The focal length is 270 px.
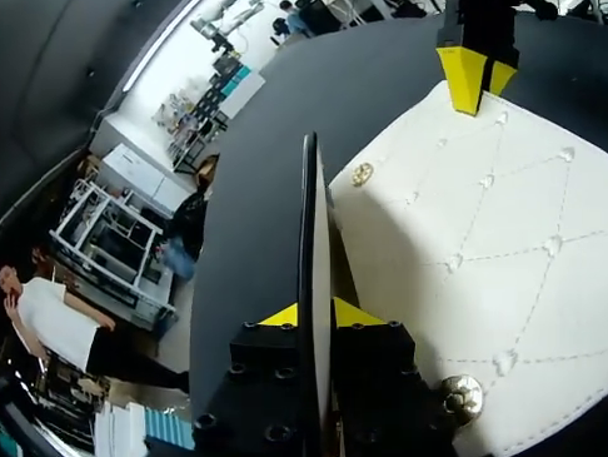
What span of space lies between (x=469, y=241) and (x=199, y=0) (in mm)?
6243

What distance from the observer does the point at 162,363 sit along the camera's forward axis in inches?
102.41

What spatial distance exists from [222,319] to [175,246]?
119.61 inches

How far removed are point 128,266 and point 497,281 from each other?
3.81 metres

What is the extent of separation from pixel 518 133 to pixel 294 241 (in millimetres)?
245

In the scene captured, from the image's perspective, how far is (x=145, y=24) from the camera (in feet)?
10.96

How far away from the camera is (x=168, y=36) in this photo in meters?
3.86

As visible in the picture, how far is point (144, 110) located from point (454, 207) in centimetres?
623.9

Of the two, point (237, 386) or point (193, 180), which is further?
point (193, 180)

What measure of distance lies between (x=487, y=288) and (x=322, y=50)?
0.97 meters

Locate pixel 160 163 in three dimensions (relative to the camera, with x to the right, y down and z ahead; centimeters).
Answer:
(-284.8, -121.8, 457.5)

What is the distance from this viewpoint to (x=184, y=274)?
3.05 meters

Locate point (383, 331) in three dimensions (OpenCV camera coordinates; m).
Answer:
(0.027, 0.036, 0.084)

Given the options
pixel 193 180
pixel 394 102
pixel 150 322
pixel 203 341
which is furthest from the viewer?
pixel 193 180

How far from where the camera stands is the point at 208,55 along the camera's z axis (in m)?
4.26

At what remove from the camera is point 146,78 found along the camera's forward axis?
4239 mm

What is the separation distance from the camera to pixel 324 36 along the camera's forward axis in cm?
95.0

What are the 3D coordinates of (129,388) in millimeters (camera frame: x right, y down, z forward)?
(-2378, 2210, 2504)

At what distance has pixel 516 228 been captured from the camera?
8.0 cm

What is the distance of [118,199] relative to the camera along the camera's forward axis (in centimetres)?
345.6

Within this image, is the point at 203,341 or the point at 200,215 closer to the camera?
the point at 203,341

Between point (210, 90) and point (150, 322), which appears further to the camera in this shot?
point (210, 90)

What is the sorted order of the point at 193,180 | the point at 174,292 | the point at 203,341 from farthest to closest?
the point at 193,180, the point at 174,292, the point at 203,341
